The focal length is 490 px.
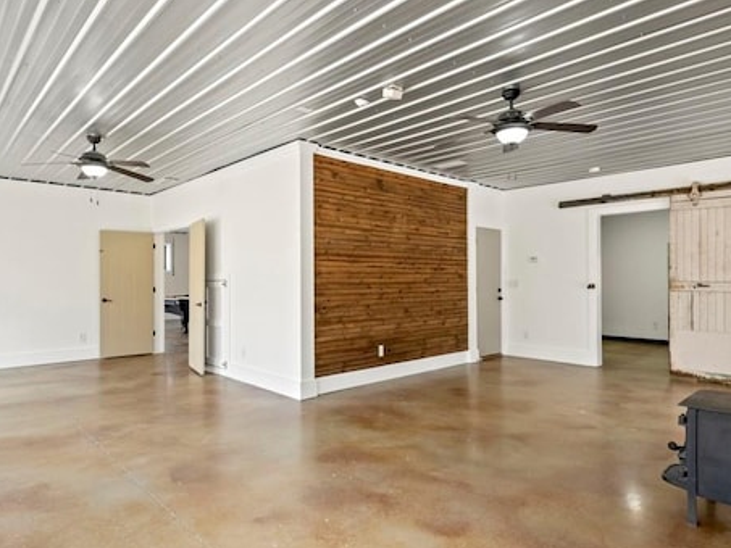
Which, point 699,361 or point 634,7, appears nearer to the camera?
point 634,7

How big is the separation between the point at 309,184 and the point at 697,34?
361 cm

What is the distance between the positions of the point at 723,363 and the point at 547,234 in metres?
2.93

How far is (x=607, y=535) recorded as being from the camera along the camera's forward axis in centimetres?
256

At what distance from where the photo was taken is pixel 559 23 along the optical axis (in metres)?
3.00

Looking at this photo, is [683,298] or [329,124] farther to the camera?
[683,298]

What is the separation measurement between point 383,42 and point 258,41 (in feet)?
2.65

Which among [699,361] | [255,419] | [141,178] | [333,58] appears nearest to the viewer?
[333,58]

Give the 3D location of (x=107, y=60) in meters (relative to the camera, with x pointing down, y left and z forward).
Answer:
(-1.50, 1.82, 3.41)

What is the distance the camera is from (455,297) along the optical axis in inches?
293

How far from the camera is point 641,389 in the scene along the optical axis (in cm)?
587

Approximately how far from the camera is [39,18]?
2890 millimetres

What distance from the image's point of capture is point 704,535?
2.58m

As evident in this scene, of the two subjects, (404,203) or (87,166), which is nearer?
(87,166)

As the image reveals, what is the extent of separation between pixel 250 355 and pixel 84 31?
3991mm

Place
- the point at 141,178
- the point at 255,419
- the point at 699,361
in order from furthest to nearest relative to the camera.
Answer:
the point at 699,361 → the point at 141,178 → the point at 255,419

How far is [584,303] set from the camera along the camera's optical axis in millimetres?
7538

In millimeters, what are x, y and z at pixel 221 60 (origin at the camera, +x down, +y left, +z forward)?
(-1508, 1015, 3436)

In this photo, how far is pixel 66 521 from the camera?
105 inches

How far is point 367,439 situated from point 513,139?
2.77 metres

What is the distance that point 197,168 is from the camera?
6.69 m

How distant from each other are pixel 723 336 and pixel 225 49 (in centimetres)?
664

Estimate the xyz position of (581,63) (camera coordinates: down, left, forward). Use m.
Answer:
(-1.51, -1.54, 3.54)
